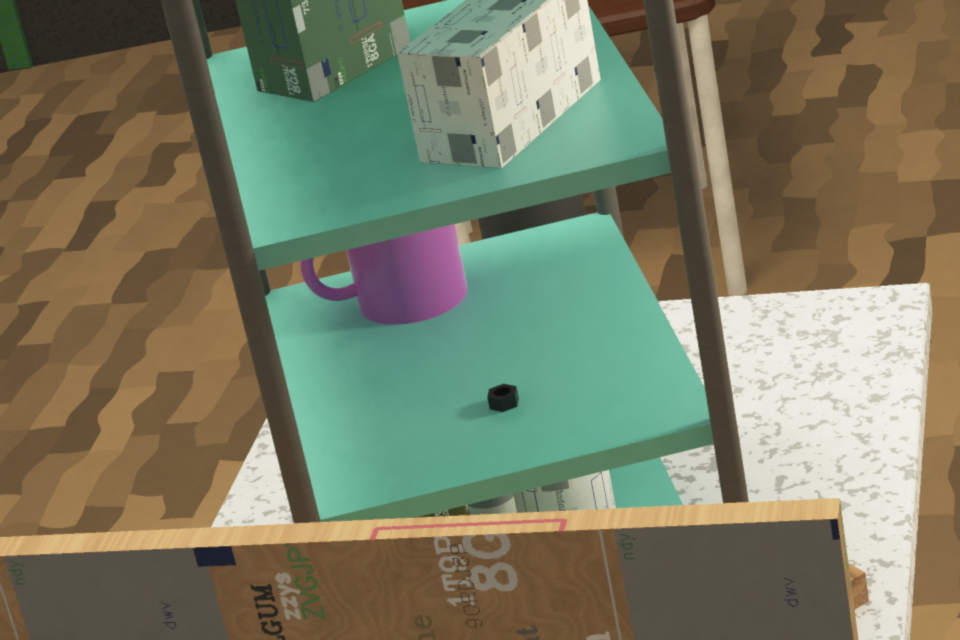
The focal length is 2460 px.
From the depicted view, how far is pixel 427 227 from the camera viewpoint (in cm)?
151.3

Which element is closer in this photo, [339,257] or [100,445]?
[100,445]

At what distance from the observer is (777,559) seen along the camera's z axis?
131.8 cm

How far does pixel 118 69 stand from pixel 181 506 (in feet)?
5.746

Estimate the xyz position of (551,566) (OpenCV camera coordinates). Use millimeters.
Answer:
(39, 135, 1349)

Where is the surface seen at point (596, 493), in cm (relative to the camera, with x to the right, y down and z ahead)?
(8.6, 12.9, 182.4)

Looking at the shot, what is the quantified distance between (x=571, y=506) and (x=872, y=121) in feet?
7.572

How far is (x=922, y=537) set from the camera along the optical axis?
2.932 metres

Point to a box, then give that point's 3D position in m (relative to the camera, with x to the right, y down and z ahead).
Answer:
(496, 77), at (0.010, -0.150, 1.522)

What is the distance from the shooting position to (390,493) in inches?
63.12

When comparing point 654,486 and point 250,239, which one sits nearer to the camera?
point 250,239

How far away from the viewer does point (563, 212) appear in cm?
198.6

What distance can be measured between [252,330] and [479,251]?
41.3 centimetres

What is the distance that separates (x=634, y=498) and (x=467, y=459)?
325 mm

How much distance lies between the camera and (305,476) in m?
1.567

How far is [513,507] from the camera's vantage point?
75.85 inches

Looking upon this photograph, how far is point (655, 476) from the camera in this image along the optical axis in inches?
76.45
